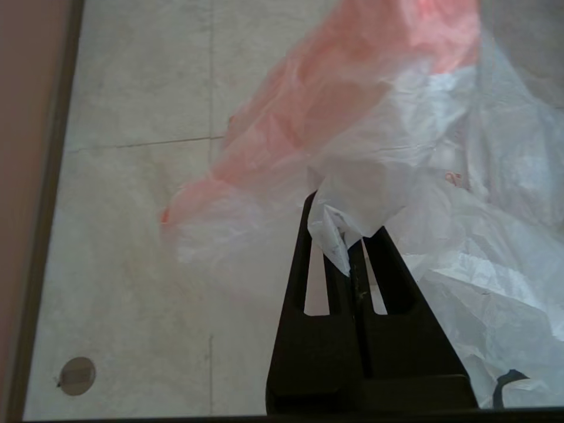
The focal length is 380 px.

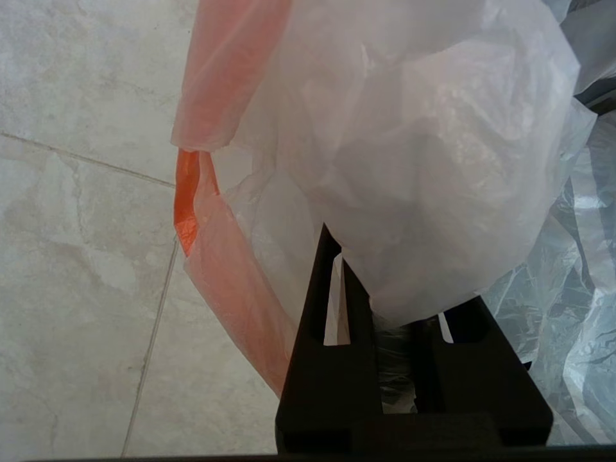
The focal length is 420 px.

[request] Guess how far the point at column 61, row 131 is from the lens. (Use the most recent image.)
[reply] 32.3 cm
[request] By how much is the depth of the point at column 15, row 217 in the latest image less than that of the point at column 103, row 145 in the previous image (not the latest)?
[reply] 46.1 cm
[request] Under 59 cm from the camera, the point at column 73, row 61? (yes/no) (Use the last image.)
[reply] Yes
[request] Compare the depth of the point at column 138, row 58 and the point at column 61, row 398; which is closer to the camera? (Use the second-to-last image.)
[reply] The point at column 61, row 398
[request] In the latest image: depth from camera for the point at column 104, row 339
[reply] 38.7 cm
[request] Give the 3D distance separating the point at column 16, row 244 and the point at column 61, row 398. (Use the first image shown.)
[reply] 27.5 cm
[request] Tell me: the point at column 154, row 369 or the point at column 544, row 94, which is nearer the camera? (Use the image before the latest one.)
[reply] The point at column 154, row 369
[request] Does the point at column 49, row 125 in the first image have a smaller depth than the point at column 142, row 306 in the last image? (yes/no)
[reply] No
